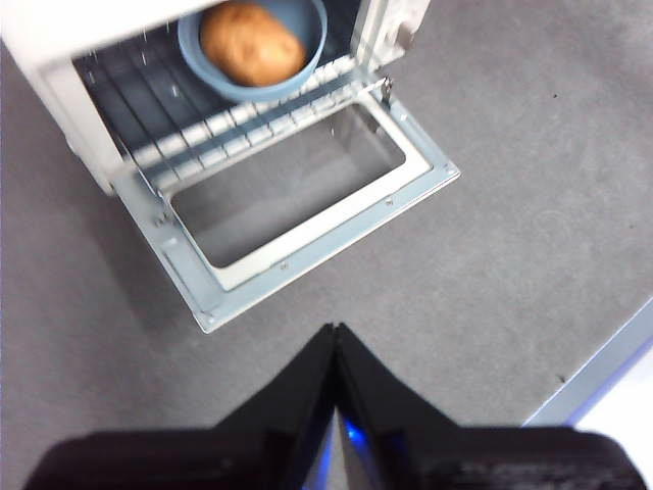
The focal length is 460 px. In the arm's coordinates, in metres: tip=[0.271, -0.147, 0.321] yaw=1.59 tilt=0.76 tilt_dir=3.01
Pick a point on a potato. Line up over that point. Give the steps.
Potato: at (251, 43)
Where the gripper would land: (287, 414)
Offset right in the image: about -0.044 m
Offset up in the image: about 0.276 m
Image right, in the arm's axes = (cos(yaw), sin(yaw)) = (cos(1.59), sin(1.59)) = (-0.019, 1.000)
Image up, in the arm's axes = (-sin(yaw), cos(yaw)) = (-1.000, -0.019)
Move = offset right * image right + offset up * image up = -0.044 * (-0.019, 1.000) + 0.276 * (-1.000, -0.019) = (-0.275, -0.049) m
Target = tip + move = (0.271, -0.147) + (-0.275, -0.049) = (-0.004, -0.196) m
Length of the move = sqrt((-0.275)^2 + (-0.049)^2) = 0.279 m
Lined up before moving (within 0.02 m)? 0.279 >= 0.02, so no
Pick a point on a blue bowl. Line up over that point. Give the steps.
Blue bowl: at (307, 60)
Where the gripper would land: (287, 414)
Offset right in the image: about 0.002 m
Offset up in the image: about 0.285 m
Image right, in the arm's axes = (cos(yaw), sin(yaw)) = (cos(1.59), sin(1.59)) = (-0.019, 1.000)
Image up, in the arm's axes = (-sin(yaw), cos(yaw)) = (-1.000, -0.019)
Move = offset right * image right + offset up * image up = 0.002 * (-0.019, 1.000) + 0.285 * (-1.000, -0.019) = (-0.285, -0.003) m
Target = tip + move = (0.271, -0.147) + (-0.285, -0.003) = (-0.014, -0.150) m
Length of the move = sqrt((-0.285)^2 + (-0.003)^2) = 0.285 m
Lined up before moving (within 0.02 m)? 0.285 >= 0.02, so no
